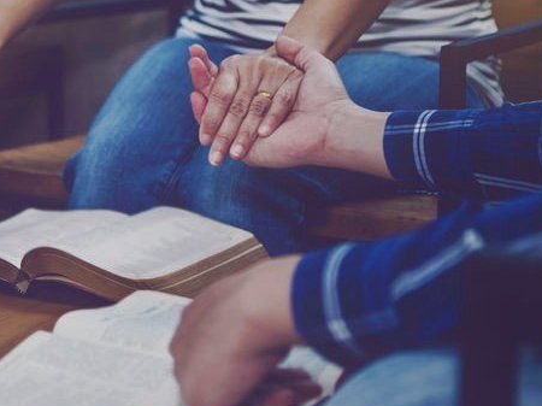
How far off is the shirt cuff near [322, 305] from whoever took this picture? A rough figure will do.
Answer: approx. 4 ft
